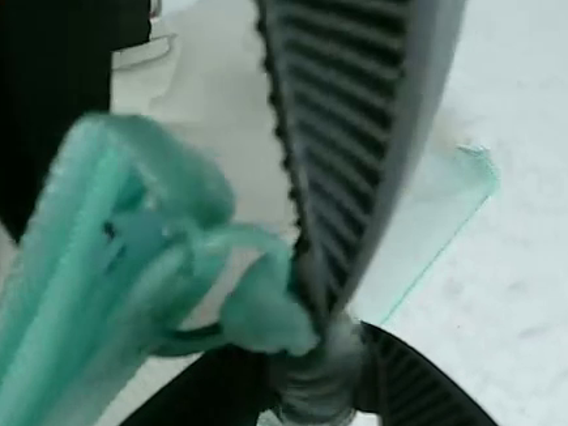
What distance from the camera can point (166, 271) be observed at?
0.099m

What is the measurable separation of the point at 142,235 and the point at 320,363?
0.039 meters

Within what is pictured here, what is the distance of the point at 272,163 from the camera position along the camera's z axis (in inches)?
12.51

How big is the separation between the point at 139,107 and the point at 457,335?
8.37 inches

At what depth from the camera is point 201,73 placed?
0.318 m

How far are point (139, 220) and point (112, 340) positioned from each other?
0.077 feet

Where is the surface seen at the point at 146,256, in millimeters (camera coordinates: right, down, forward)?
(-22, 7, 97)

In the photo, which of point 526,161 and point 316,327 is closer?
point 316,327

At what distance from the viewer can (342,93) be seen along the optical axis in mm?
75

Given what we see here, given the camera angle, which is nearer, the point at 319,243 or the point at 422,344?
the point at 319,243

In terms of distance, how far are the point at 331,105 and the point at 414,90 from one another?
0.012m

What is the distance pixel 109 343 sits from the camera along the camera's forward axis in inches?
4.04

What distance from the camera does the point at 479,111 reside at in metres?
0.356

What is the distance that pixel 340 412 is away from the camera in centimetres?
11.4

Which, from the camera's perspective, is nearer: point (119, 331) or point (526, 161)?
point (119, 331)

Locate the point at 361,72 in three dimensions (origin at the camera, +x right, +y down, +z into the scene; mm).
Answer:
(9, -17, 71)

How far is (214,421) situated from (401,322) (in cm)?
23.7

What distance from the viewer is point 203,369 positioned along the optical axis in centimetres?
11.0

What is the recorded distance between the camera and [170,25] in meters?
0.318

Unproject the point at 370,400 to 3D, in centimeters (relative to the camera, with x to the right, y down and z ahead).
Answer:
(1.7, 3.7, 11.4)
